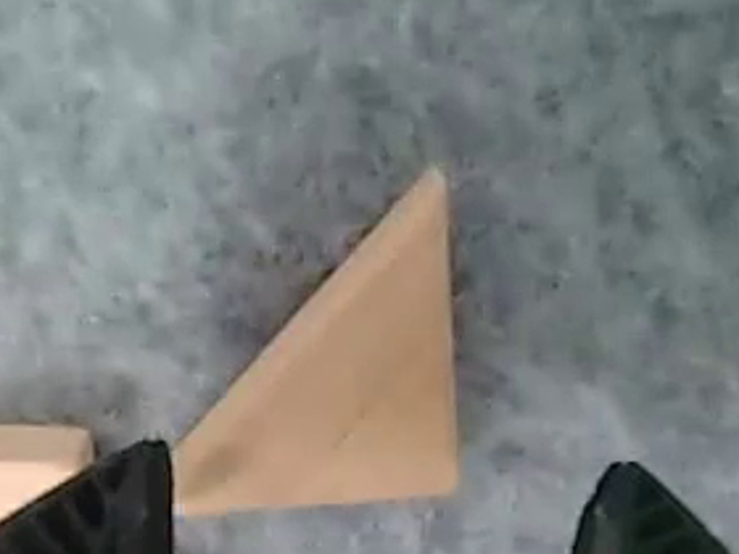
- the small plain wooden triangle near <347, 389> depth (from camera): 12.5 centimetres.
- the spot at pixel <212, 170> distance from viewpoint: 12.6 centimetres.
- the spot at pixel <40, 109> distance from lens: 12.2 centimetres.
- camera depth of the spot at pixel <186, 91>: 12.3 centimetres.
- viewer distance to the spot at pixel <418, 9>: 12.3 centimetres.
